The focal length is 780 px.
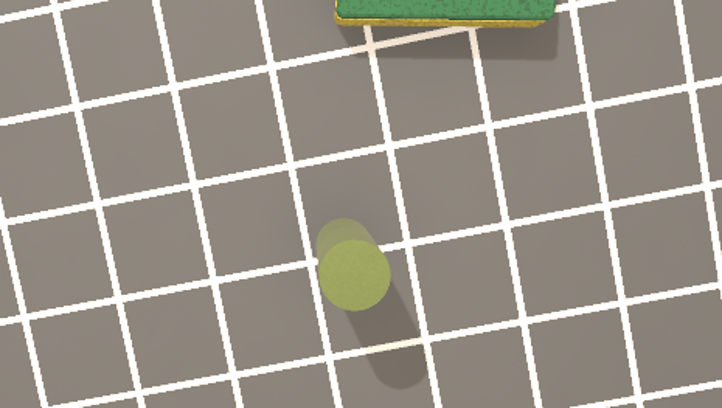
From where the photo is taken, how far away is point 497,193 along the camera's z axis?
34.3cm

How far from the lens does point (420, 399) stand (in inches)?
13.70

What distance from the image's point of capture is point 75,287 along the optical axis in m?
0.33

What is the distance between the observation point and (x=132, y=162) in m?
0.33

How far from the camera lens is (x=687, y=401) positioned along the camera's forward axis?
0.36 m

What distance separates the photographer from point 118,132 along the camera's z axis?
1.081 feet

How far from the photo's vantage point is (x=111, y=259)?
13.13 inches

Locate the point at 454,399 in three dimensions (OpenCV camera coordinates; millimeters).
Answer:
(40, 86, 349)

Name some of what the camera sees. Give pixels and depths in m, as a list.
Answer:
- cylinder (351, 266): 0.262 m

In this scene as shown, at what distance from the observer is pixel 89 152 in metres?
0.33

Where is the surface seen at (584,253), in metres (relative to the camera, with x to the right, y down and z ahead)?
(0.096, 0.021, 0.348)
